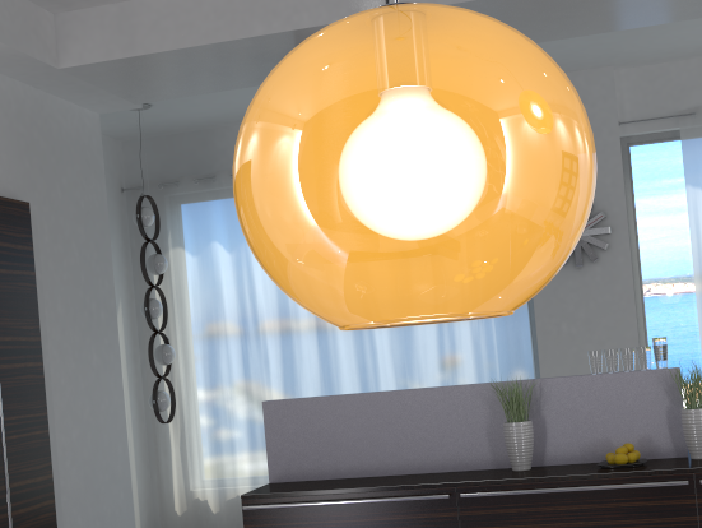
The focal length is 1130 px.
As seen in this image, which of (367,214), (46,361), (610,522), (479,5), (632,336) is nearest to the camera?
(367,214)

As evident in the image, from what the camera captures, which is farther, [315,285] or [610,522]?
[610,522]

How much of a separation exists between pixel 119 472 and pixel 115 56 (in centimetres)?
257

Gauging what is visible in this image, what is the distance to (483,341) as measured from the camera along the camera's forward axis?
879cm

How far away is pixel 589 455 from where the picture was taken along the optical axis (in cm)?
570

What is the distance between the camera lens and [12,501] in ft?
18.6

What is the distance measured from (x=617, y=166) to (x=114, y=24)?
4.10 metres

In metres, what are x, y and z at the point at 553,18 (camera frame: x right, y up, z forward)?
(1.08, 1.30, 6.14)

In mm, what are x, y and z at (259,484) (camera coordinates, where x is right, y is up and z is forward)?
(-753, -1803, 9169)

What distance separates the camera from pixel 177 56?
6.21m

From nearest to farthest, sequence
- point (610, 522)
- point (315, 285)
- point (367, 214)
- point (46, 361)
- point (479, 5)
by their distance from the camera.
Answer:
1. point (367, 214)
2. point (315, 285)
3. point (610, 522)
4. point (479, 5)
5. point (46, 361)

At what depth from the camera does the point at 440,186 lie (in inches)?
37.8

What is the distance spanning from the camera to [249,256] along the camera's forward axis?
9.34 m

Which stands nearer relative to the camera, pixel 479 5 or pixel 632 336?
pixel 479 5

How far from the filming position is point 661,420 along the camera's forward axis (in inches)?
222

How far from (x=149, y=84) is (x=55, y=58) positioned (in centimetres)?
68

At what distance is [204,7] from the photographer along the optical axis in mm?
6039

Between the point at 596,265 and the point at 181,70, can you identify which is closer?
the point at 181,70

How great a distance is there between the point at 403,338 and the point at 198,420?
1.87 m

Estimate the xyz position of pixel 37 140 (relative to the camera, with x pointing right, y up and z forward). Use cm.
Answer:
(-179, 70, 652)

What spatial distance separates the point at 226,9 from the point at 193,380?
13.6ft

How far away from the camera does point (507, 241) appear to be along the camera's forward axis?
3.26 ft

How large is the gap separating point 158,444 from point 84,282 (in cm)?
292
